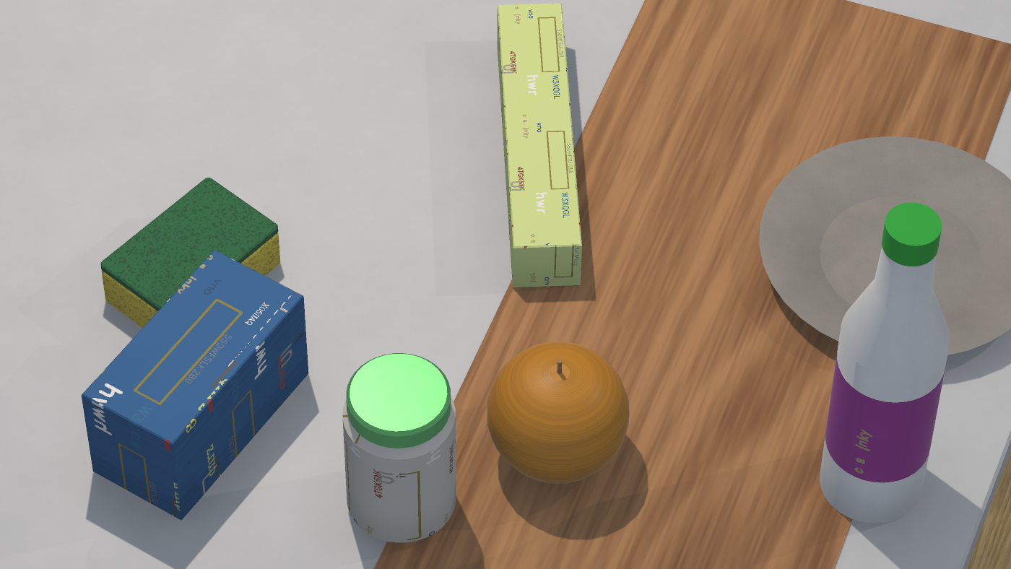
Judging from the image, how far is the bottle at pixel (888,377) from the jar at pixel (399,448)? (in metres) Round it.
=> about 0.3 metres
i need the depth for the bottle at pixel (888,377)
(in metres) Round it.
=> about 1.8 metres
Is the box at pixel (196,384) less than 1 metre away from where the picture was taken? Yes or no?
=> no
dist the spot at pixel (983,230) to the box at pixel (196,384)? (in metres) Round it.
=> about 0.5 metres
The spot at pixel (281,89): how much farther than the jar at pixel (399,448)? (in metres) Round it.
=> about 0.3 metres
Along the viewing direction, how far away is the plate at pixel (846,223)? (in metres) Round it.
=> about 2.0 metres
